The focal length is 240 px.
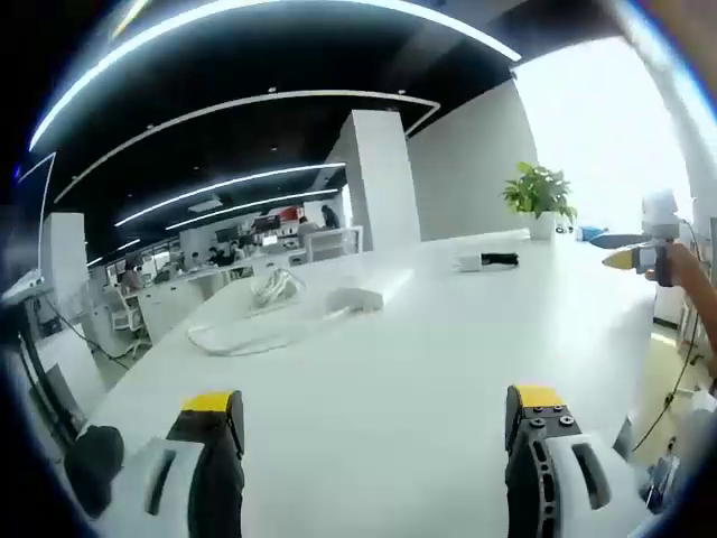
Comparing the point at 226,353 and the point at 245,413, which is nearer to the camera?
the point at 245,413

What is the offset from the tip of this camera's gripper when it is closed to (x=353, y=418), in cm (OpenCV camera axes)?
(-0.9, 4.0, 1.5)

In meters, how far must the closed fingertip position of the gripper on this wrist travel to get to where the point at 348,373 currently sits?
0.076

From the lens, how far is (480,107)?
1995 mm

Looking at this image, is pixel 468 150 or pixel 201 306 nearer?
pixel 201 306

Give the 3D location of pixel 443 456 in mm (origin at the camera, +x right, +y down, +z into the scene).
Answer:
(39, 93, 97)

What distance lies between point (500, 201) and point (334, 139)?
2.729 m

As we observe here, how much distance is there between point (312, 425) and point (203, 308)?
1.789 ft

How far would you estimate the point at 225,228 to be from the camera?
4358mm

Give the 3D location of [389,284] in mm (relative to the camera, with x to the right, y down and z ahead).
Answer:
(30, 2, 373)

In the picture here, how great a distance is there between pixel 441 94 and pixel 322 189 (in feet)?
11.642

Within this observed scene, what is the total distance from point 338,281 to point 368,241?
8.030 feet

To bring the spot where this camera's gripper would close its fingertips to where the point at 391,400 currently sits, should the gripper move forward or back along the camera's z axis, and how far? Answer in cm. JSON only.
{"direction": "forward", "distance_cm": 2.8}

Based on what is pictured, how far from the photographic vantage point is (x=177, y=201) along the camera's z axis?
3.489 m

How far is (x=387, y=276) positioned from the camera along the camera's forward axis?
41.7cm

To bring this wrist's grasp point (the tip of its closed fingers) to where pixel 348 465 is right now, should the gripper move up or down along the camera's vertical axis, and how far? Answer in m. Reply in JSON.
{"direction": "down", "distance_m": 0.049}

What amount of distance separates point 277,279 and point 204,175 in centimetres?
428.1

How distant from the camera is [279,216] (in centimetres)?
469.0

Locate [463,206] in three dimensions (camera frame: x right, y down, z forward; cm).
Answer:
(120.0, -98.4, 278.9)

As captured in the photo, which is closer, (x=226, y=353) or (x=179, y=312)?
(x=226, y=353)

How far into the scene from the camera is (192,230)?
4.092 m

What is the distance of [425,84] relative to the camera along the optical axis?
205.9 cm

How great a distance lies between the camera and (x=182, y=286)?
1904 millimetres

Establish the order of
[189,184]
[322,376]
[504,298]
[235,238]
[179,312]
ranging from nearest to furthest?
[322,376] → [504,298] → [179,312] → [189,184] → [235,238]

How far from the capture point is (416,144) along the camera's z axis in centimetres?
323.6

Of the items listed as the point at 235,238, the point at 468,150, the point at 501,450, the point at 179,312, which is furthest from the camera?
the point at 235,238

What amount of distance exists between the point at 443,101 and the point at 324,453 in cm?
361.0
